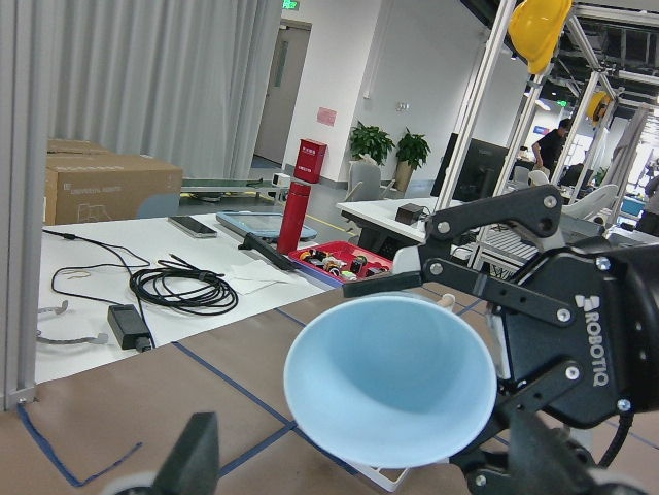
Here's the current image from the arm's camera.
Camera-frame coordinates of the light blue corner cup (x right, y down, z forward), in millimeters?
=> 28, 63, 234
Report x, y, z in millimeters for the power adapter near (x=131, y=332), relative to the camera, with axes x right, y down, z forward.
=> -342, 141, 813
